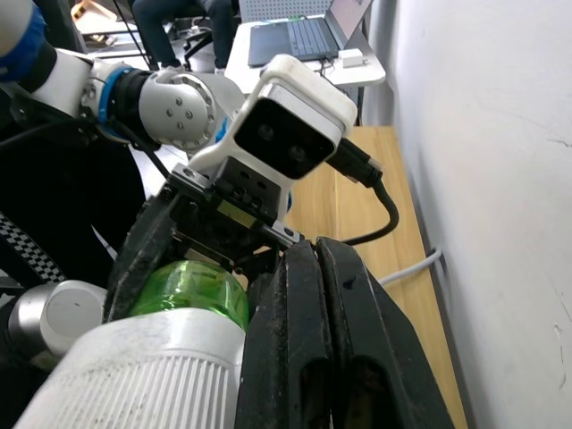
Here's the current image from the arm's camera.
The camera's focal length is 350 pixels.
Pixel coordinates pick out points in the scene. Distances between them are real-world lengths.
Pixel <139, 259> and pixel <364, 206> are 35.1 cm apart.
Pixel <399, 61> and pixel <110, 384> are 80.8 cm apart.
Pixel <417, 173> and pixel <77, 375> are 54.0 cm apart.
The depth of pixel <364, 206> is 44.4 cm.
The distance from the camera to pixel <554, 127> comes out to 22.0 cm.
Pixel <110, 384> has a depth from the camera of 7.4 cm.
